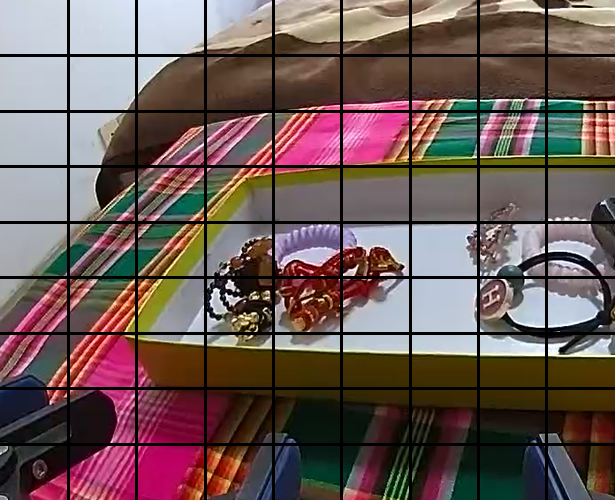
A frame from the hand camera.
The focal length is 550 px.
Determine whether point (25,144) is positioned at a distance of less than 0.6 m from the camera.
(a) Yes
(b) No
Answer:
(b)
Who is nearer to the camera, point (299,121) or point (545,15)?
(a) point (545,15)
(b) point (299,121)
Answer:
(b)
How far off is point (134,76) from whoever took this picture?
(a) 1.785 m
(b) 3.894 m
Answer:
(a)
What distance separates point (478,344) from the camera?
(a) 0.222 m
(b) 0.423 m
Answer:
(a)
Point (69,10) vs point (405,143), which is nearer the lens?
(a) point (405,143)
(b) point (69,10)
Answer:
(a)
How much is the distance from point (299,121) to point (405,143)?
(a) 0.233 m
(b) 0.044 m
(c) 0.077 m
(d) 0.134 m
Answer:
(d)
